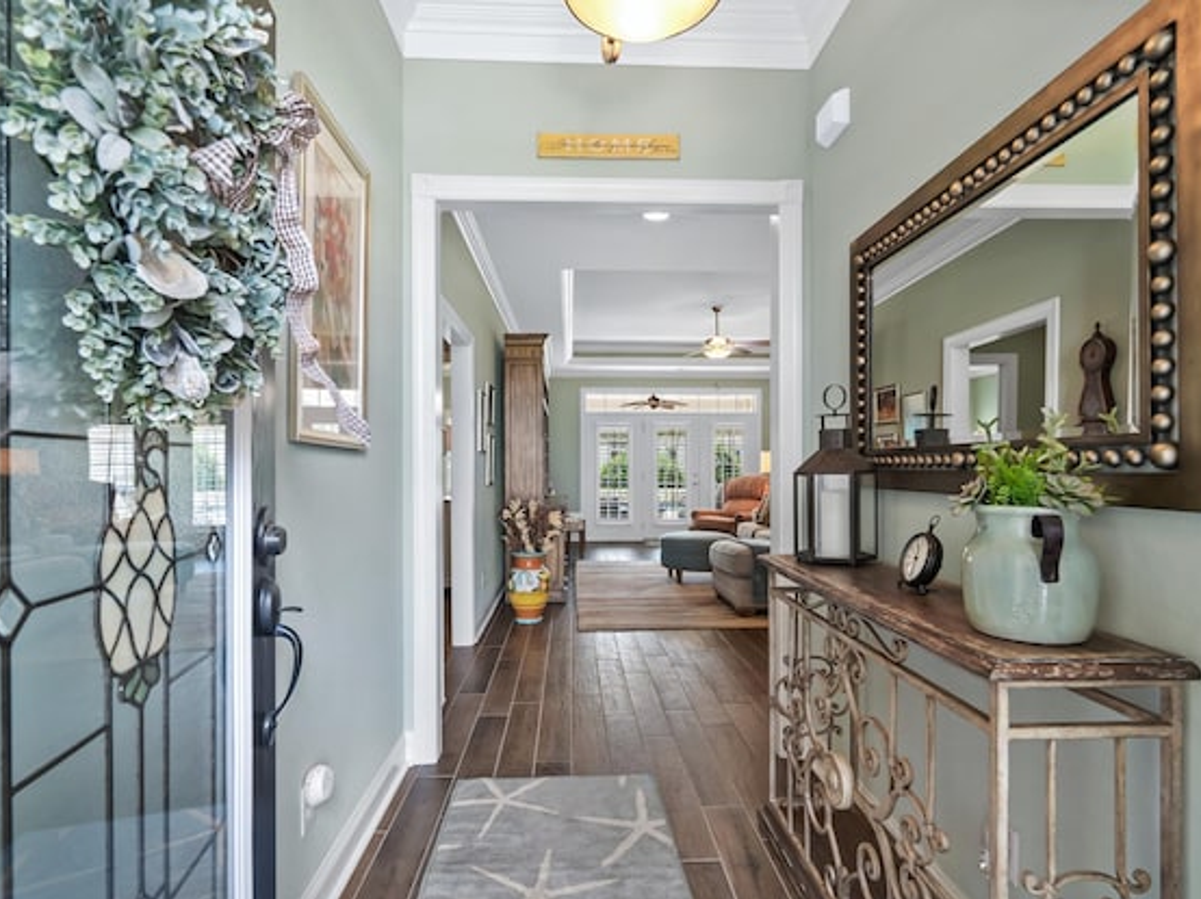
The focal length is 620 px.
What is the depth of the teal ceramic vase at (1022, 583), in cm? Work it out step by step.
Opposite edges: (1030, 507), (1030, 644)
Real size ≈ 22.1 cm
Size in the image = 644 - 507 = 137 px
Distance from the camera = focal length × real size / size in the image = 620 × 22.1 / 137 = 100.0 cm
